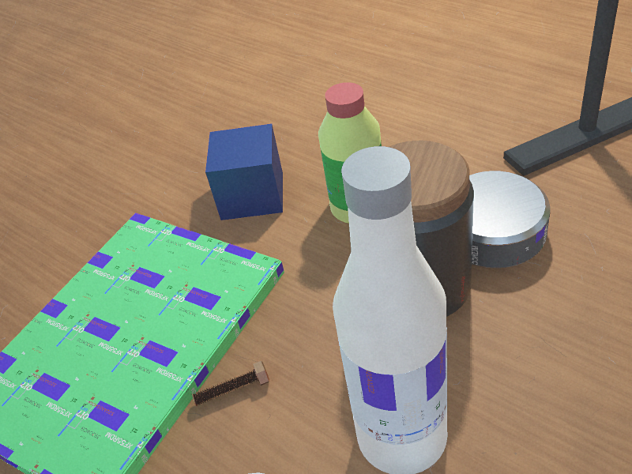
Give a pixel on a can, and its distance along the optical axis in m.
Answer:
(507,219), 0.547 m

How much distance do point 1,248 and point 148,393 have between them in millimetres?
253

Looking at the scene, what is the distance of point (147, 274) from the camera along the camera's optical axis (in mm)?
587

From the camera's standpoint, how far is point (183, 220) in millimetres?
651

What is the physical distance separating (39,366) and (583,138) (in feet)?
1.63

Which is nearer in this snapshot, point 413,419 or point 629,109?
point 413,419

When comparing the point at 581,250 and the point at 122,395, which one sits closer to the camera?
the point at 122,395

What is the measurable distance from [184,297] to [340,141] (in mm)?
175

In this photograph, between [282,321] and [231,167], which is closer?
[282,321]

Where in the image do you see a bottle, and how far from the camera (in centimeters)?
[391, 320], 34.6 centimeters

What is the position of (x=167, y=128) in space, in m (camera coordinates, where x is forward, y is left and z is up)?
(0.758, 0.160, 0.117)

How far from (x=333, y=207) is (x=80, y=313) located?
22.8 cm

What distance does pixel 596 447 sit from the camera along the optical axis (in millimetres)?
446

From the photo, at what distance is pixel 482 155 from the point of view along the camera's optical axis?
65.8 centimetres

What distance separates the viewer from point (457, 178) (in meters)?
0.46

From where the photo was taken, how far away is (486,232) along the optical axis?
0.54 metres

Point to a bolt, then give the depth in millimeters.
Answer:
(233, 384), 505 millimeters

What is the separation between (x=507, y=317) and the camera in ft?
1.72

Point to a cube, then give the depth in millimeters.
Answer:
(245, 171), 604 millimeters

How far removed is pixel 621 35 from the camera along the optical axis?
0.77 meters

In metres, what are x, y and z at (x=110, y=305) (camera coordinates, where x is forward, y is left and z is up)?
(0.568, 0.165, -0.055)
